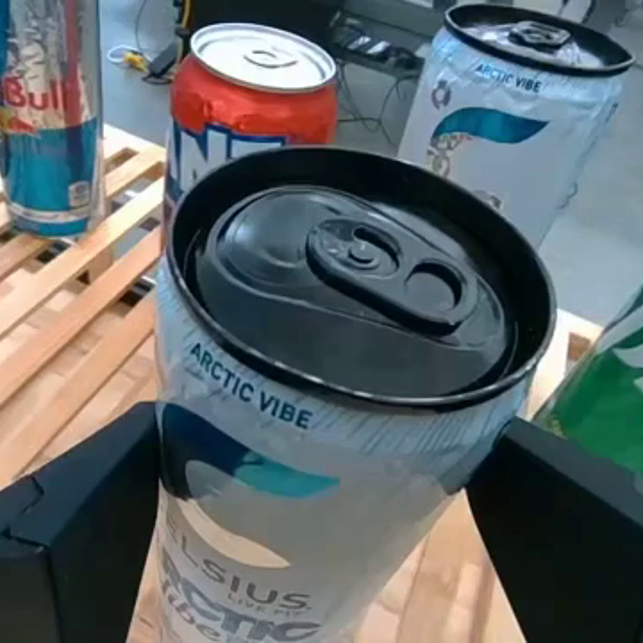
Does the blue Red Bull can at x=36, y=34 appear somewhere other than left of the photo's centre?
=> no
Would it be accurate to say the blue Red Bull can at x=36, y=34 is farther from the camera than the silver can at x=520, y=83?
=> yes
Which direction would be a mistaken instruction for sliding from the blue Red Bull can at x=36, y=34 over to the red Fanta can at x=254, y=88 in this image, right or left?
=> left
